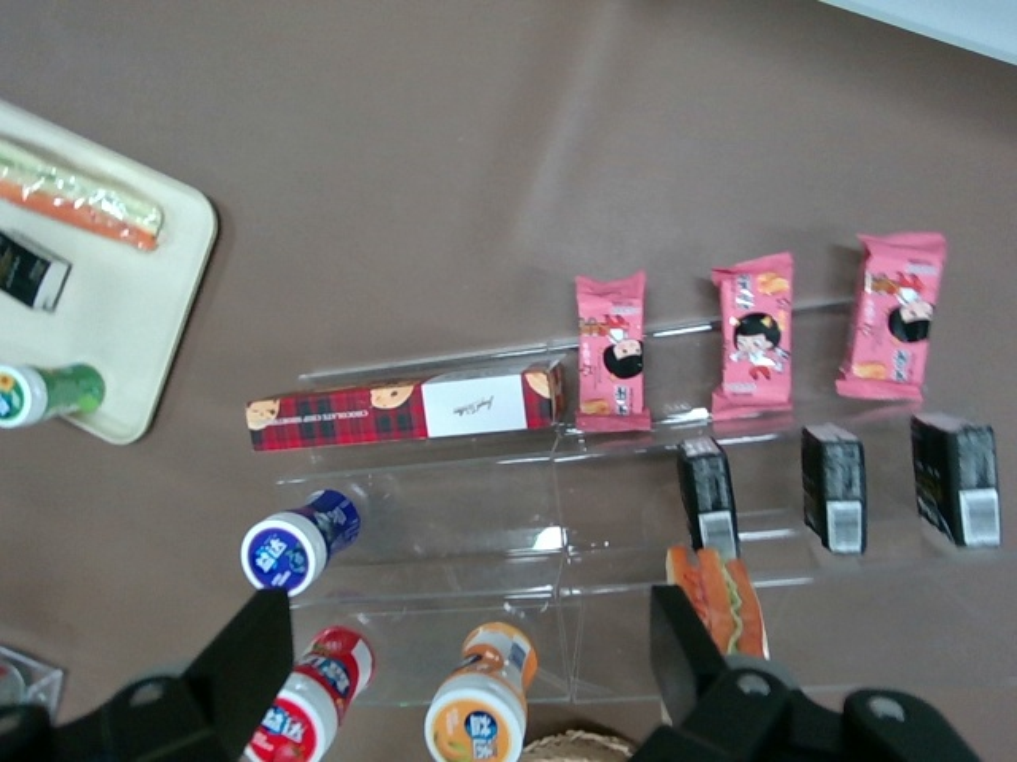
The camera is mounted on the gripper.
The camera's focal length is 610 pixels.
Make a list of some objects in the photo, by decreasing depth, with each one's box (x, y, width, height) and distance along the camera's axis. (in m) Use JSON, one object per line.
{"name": "white tray", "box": [0, 102, 218, 342], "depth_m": 0.606}
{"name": "wrapped sandwich", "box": [0, 137, 164, 114], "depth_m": 0.592}
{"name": "black box", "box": [0, 232, 70, 79], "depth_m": 0.590}
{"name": "clear acrylic display rack", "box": [276, 302, 741, 404], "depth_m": 0.549}
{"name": "green bottle", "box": [0, 364, 105, 65], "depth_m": 0.534}
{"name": "pink snack packet", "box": [575, 271, 77, 161], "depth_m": 0.464}
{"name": "pink snack packet", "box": [712, 252, 81, 169], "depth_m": 0.445}
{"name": "red plaid cookie box", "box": [246, 356, 318, 95], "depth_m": 0.435}
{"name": "pink snack packet", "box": [836, 232, 111, 168], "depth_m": 0.427}
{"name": "black box", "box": [677, 437, 64, 122], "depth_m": 0.384}
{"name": "black box", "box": [801, 424, 67, 130], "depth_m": 0.371}
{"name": "black box", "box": [911, 413, 90, 133], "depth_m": 0.361}
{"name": "wrapped sandwich", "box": [666, 546, 102, 113], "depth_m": 0.348}

